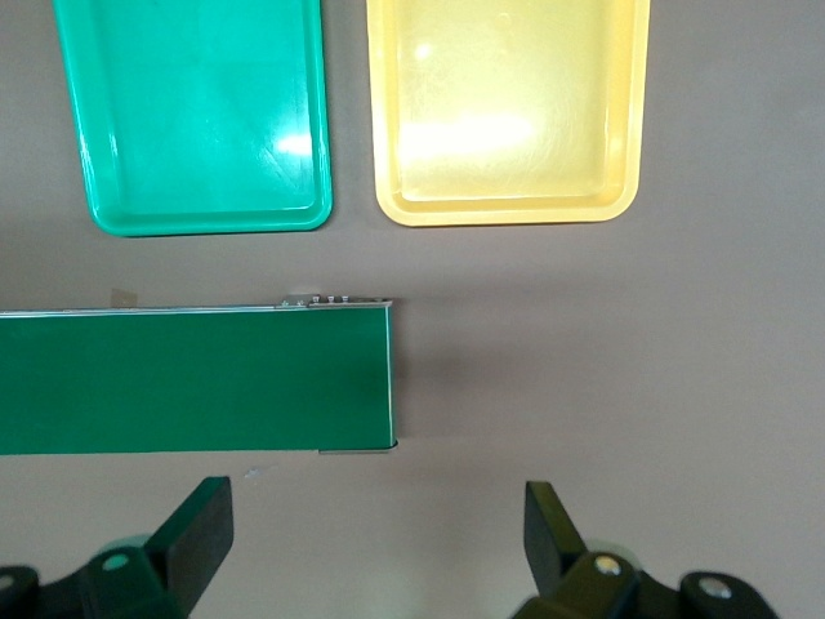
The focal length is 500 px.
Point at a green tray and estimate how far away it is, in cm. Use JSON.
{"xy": [199, 106], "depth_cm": 51.2}
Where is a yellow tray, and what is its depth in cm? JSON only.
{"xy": [508, 102], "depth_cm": 50.9}
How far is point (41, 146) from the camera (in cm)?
52.3
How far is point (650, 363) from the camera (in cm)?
57.0
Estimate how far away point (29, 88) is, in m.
0.510
